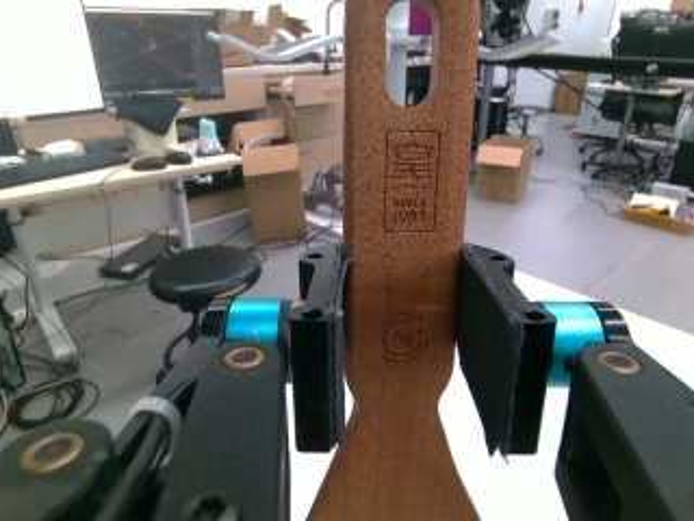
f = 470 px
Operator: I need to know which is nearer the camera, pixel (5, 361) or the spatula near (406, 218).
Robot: The spatula near (406, 218)
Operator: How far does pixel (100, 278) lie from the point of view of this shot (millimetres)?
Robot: Around 2205 millimetres
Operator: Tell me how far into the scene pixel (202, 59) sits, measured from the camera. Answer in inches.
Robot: Around 72.7 inches
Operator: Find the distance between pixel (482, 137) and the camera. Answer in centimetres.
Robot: Around 367.8 centimetres
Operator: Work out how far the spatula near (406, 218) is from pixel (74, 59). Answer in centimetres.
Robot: Around 180.7 centimetres
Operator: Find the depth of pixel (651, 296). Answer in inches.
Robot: Around 80.8 inches
